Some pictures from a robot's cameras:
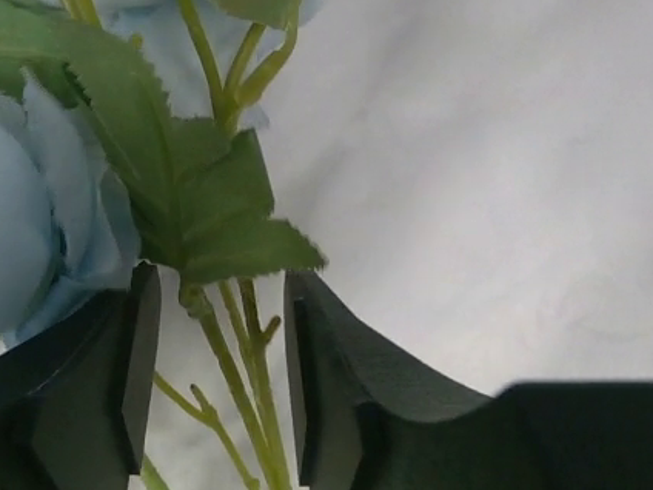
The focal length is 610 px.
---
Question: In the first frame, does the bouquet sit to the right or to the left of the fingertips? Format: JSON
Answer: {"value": "left"}

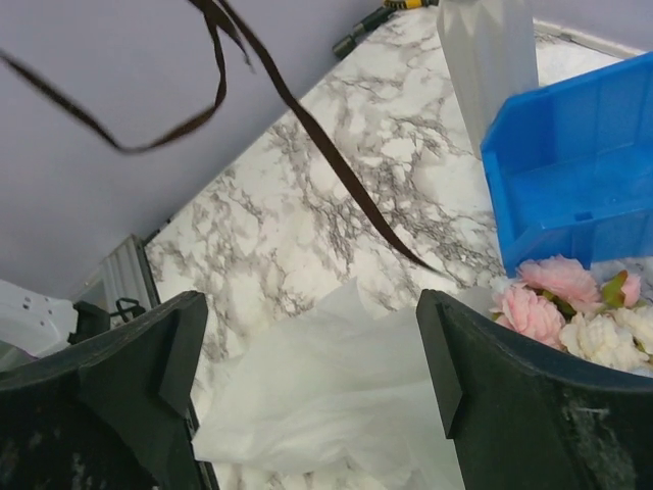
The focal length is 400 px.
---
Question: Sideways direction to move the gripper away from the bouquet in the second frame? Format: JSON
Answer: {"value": "left"}

